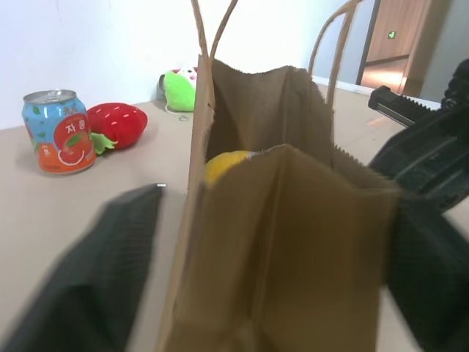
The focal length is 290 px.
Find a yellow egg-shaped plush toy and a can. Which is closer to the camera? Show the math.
Yellow egg-shaped plush toy: at (223, 160), depth ≈ 22.0 cm
Can: at (54, 114), depth ≈ 31.8 cm
Comparison: 22.0 < 31.8
Closer: yellow egg-shaped plush toy
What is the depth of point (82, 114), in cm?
34.1
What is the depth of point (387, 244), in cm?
7.7
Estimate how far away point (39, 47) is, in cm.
45.0
